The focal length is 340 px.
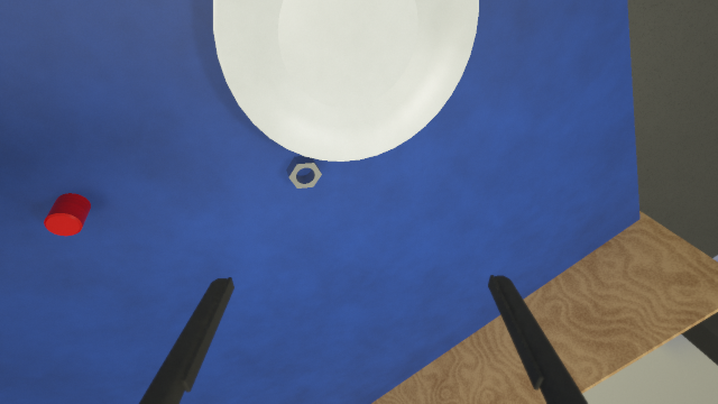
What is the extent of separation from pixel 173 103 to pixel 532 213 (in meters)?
0.45

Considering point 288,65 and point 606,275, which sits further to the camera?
point 606,275

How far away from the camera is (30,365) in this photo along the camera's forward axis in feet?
1.13

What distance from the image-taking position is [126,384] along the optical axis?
412 millimetres

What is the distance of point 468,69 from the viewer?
0.995 feet

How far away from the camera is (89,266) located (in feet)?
0.98

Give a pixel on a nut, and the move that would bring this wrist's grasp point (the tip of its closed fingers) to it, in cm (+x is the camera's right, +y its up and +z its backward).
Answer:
(307, 177), offset (-4.8, 4.8, -20.1)

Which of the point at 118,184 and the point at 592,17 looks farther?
the point at 592,17

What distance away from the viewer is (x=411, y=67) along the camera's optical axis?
279mm

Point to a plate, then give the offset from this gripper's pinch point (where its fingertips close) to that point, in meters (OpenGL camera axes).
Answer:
(342, 69), offset (-0.013, 0.129, -0.152)

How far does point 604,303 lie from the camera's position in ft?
1.86

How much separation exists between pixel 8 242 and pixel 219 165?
6.69 inches

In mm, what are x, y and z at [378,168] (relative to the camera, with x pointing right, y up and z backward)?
(20, 33, -339)

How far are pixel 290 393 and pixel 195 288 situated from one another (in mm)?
314

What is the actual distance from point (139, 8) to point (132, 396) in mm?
458

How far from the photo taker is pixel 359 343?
0.54 meters

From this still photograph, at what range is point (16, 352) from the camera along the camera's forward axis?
0.33 meters

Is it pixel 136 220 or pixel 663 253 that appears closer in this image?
pixel 136 220

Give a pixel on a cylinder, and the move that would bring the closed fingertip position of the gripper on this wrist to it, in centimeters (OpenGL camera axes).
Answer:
(67, 214), offset (-20.7, 1.7, -12.9)

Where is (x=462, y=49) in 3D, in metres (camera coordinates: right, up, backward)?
(0.082, 0.121, -0.268)
